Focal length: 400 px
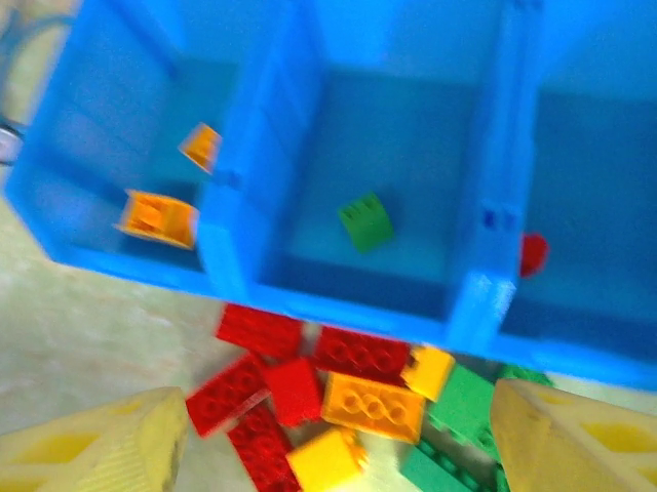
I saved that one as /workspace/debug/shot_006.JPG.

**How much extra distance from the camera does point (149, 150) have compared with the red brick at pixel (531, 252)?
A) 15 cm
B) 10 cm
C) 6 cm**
B)

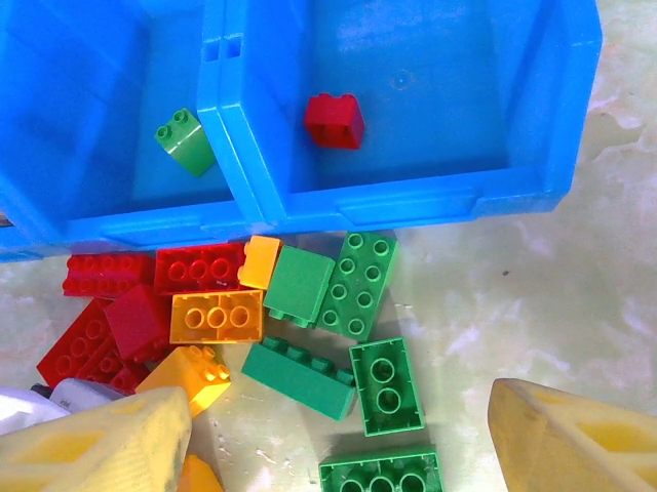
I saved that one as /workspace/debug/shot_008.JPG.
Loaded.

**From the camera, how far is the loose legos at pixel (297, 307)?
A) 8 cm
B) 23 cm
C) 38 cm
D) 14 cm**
B)

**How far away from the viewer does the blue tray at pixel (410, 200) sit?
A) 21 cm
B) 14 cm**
A)

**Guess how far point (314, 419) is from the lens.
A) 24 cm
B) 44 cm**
A)

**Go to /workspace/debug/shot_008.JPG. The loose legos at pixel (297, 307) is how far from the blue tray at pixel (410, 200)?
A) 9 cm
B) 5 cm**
A)

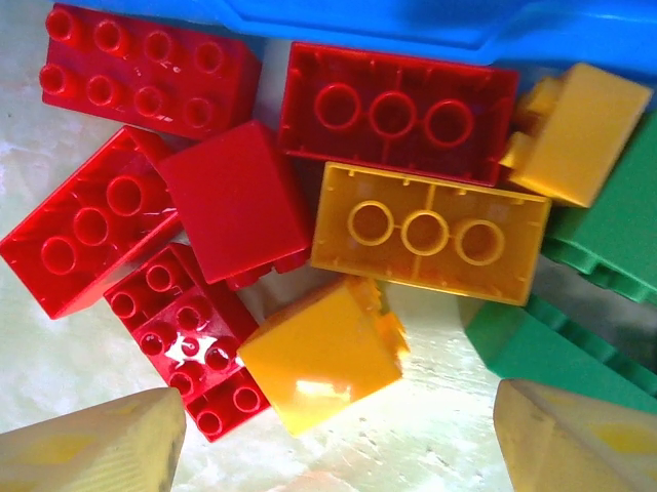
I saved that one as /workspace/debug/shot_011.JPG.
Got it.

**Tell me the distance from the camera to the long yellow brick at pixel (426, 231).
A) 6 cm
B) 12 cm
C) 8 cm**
B)

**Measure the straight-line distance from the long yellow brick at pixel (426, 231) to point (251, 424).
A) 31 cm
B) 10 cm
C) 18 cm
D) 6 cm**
B)

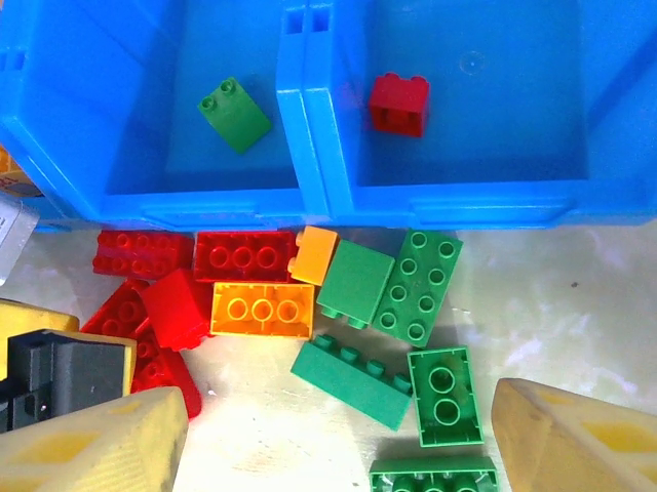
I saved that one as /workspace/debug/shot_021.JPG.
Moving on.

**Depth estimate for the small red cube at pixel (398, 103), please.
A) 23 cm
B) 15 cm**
A)

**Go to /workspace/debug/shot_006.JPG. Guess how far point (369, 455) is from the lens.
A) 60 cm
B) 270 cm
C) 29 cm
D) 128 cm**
C)

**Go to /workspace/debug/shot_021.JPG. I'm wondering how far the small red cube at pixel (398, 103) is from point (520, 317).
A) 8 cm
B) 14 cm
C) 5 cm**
B)

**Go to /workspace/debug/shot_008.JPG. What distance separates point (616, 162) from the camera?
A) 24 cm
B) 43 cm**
A)

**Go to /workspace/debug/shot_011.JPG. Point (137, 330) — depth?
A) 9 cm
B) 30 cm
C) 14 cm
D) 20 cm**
C)

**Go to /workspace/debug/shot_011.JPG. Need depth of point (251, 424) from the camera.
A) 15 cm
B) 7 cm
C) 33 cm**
A)

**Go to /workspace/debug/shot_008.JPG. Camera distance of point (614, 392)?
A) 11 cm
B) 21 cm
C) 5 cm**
B)

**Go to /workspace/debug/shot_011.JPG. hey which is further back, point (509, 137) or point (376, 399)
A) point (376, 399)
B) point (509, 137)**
A)

